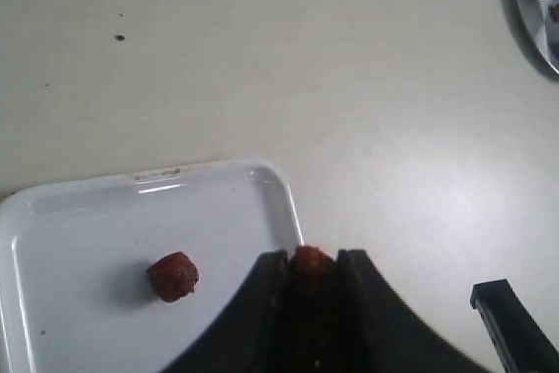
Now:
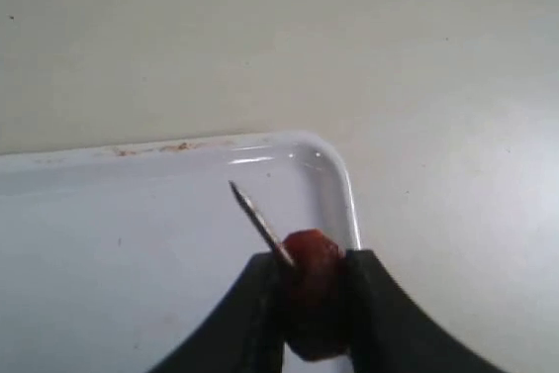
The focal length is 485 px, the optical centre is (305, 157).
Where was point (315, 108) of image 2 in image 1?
[262, 141]
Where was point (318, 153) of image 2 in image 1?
[267, 173]
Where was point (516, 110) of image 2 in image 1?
[397, 138]
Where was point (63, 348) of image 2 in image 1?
[105, 321]
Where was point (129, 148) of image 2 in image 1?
[141, 174]
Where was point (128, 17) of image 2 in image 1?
[129, 81]
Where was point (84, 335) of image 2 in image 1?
[119, 311]
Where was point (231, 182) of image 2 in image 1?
[212, 198]
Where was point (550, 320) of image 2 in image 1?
[432, 285]
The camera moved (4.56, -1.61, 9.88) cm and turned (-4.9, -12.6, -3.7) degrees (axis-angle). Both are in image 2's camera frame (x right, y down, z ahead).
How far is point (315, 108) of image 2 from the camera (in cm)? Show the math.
In image 1: (262, 141)
Lens distortion: small
With the camera's turn undone = (262, 141) rotated by (4.9, 12.6, 3.7) degrees = (372, 100)
Parallax in x = 372 − 315 = 57 px
Pixels from centre = 372 − 305 = 67 px
Depth = (focal length × move right − pixels from centre × move ahead) / parallax = (485 × 4.56 − 67 × 9.88) / 57 = (2211.6 − 661.96) / 57 = 1549.64 / 57 = 27.2 cm
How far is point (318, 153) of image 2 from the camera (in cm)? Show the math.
In image 1: (267, 173)
Lens distortion: small
With the camera's turn undone = (267, 173) rotated by (4.9, 12.6, 3.7) degrees = (375, 132)
Parallax in x = 375 − 318 = 57 px
Pixels from centre = 375 − 305 = 70 px
Depth = (focal length × move right − pixels from centre × move ahead) / parallax = (485 × 4.56 − 70 × 9.88) / 57 = (2211.6 − 691.6) / 57 = 1520 / 57 = 26.7 cm
